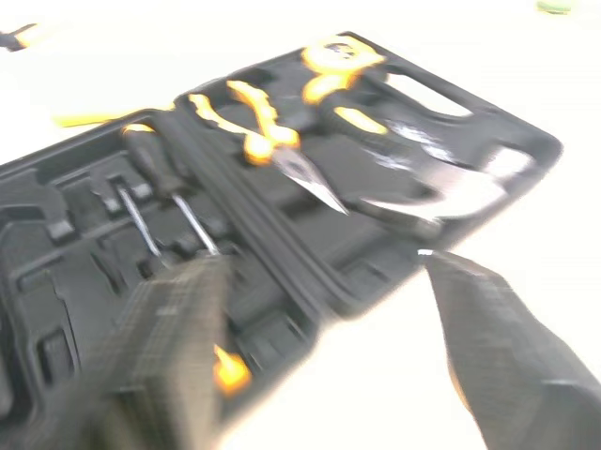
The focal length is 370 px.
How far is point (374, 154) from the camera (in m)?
0.239
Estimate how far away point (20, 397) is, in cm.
17.0
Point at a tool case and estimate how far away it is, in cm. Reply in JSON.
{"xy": [314, 264], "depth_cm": 19.1}
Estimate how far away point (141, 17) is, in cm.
47.0
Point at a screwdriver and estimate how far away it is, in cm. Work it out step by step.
Position in the image: (146, 152)
Opposite edges: (159, 197), (183, 183)
Span in the image = sqrt((183 - 159)^2 + (197 - 183)^2) = 28 px
Actual span: about 1.8 cm
Distance = focal length * actual span / span in the image = 370 * 1.8 / 28 = 23.8 cm
